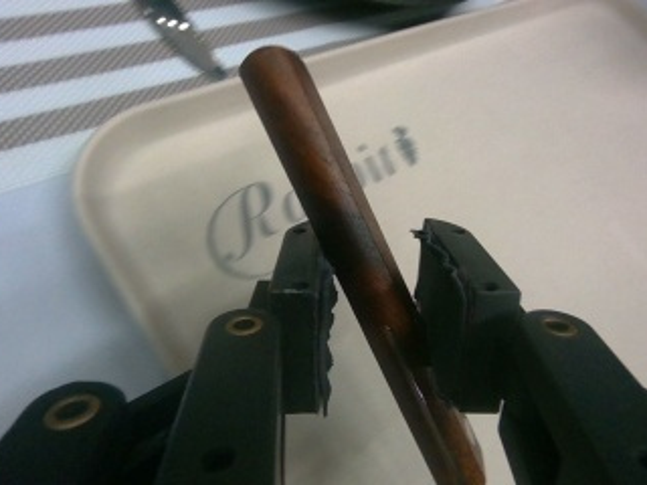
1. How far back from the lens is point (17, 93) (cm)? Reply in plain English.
The camera is separated from point (17, 93) by 14.7 centimetres.
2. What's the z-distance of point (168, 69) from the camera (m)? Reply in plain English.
Point (168, 69) has a depth from the camera of 0.170 metres.
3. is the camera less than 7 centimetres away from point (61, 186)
No.
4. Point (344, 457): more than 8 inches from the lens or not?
No.
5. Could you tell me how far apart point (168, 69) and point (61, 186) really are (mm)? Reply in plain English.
Straight-line distance, point (168, 69) to point (61, 186): 63 millimetres.
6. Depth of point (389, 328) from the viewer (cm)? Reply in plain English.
Point (389, 328) is at a depth of 8.7 centimetres.
